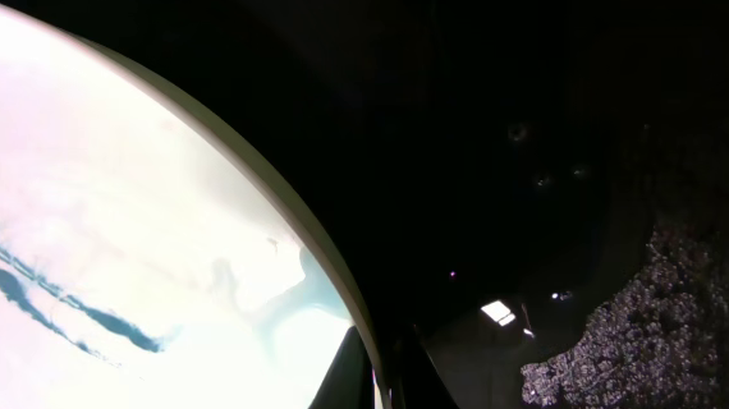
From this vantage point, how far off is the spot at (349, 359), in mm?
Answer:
74mm
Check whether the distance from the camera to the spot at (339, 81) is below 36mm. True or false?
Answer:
false
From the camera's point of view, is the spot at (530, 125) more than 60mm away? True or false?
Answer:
true
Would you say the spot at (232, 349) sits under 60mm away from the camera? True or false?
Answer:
false
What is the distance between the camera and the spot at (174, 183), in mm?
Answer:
100mm
